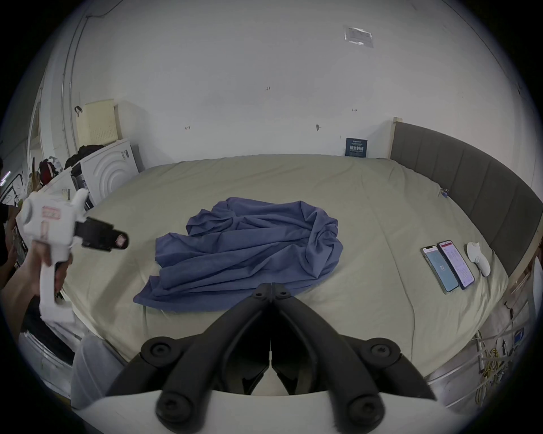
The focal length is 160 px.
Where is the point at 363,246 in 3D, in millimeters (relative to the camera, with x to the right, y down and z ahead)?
(212, 69, 328)

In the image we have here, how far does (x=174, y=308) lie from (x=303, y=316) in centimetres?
25.7

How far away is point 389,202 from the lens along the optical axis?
466 mm

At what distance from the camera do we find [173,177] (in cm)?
79.6

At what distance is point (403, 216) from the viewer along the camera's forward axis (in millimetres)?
400

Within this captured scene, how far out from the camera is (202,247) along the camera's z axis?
0.31 m

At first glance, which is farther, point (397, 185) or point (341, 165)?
point (341, 165)

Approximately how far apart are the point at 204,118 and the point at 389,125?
4.659ft

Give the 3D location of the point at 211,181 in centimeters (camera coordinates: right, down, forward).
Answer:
(-26.5, -15.8, 67.1)

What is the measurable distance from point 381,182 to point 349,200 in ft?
0.87

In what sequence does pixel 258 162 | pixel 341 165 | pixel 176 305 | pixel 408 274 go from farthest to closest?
pixel 258 162, pixel 341 165, pixel 408 274, pixel 176 305

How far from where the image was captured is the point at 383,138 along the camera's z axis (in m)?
0.95

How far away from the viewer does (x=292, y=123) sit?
1.00 meters

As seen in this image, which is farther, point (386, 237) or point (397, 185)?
point (397, 185)

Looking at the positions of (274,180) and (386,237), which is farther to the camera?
(274,180)

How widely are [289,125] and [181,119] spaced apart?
2.820ft

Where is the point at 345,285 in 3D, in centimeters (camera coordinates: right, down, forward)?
(13.6, 12.6, 25.8)

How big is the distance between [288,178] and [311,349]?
0.63 m

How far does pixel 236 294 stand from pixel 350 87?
1.32 m

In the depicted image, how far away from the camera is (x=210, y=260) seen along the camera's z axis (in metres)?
0.27

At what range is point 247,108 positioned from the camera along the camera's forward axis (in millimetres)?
955

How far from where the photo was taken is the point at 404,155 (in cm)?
75.9

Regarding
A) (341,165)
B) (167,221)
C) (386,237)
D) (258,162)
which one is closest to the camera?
(386,237)
